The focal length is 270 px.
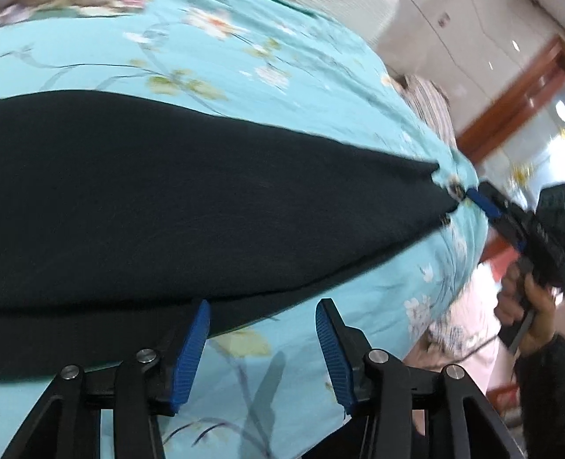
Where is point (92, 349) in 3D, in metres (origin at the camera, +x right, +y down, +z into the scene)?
(-0.081, 0.052, 0.088)

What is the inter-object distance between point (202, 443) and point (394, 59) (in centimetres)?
174.7

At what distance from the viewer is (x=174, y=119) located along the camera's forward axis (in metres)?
0.17

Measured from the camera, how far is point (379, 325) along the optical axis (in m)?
0.20

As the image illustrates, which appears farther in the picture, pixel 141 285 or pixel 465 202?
pixel 465 202

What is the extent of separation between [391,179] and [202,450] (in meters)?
0.31

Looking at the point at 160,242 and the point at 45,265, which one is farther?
the point at 160,242

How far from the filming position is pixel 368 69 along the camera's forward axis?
662 millimetres

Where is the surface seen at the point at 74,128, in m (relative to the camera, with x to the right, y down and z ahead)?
(-0.125, -0.063, 0.120)

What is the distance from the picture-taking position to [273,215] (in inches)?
7.23

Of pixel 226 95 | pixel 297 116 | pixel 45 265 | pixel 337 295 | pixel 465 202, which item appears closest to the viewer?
pixel 45 265

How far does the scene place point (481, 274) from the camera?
4.849 ft

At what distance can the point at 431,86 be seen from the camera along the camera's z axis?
1373mm

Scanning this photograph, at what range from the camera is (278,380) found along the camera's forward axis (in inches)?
5.34

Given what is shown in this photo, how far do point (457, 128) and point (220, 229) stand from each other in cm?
212.1

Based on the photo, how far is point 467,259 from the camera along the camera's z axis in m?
0.37

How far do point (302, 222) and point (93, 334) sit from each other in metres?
0.15

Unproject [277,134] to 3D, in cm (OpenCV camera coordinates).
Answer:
(-0.4, -8.3, 22.6)

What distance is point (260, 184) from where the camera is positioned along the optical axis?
19.0cm

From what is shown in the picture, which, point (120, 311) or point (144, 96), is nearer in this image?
point (120, 311)

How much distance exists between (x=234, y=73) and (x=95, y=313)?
0.972 ft

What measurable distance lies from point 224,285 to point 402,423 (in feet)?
0.36

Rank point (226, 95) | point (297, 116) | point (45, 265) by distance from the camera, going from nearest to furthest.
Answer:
point (45, 265) → point (226, 95) → point (297, 116)
